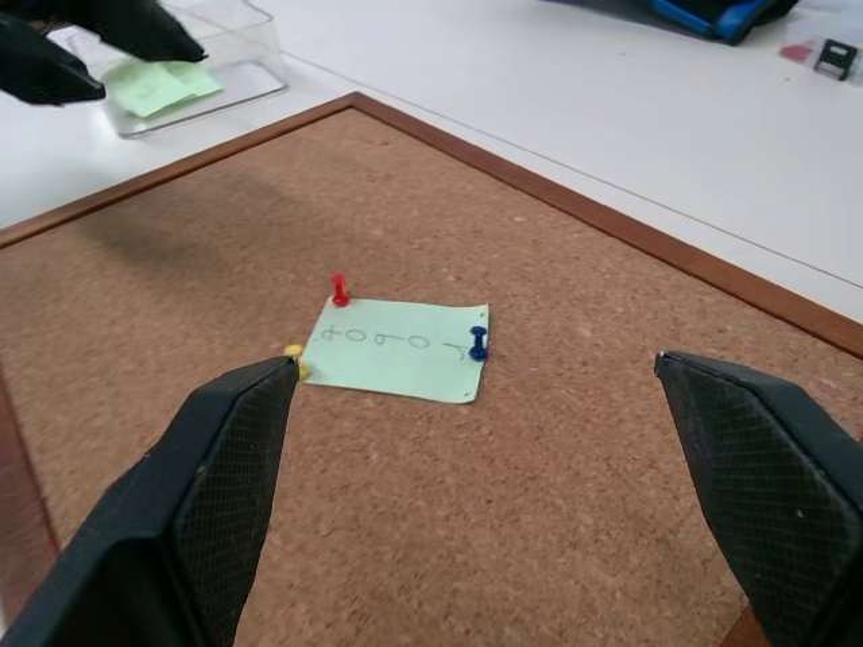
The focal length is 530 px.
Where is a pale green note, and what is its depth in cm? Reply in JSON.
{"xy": [387, 347], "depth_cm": 22.5}
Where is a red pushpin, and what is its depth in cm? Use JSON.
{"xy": [340, 295], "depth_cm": 24.4}
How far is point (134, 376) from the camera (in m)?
0.223
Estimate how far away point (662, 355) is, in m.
0.100
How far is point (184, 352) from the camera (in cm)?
23.1
